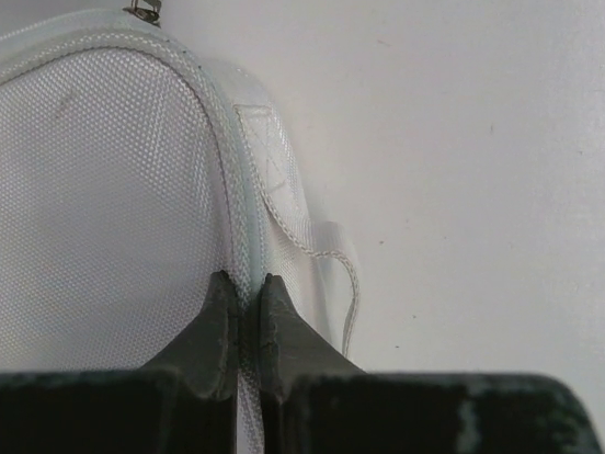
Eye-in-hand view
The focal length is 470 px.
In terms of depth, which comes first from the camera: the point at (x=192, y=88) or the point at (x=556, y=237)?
The point at (x=192, y=88).
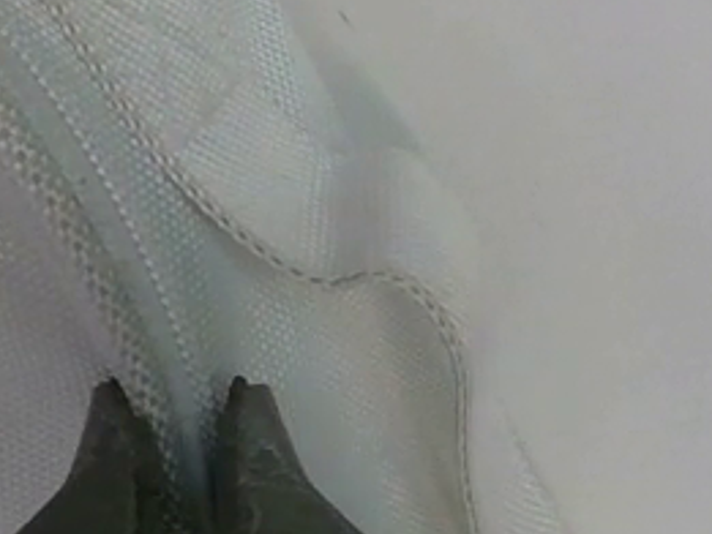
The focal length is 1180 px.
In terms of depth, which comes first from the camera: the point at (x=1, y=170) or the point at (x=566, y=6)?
The point at (x=1, y=170).
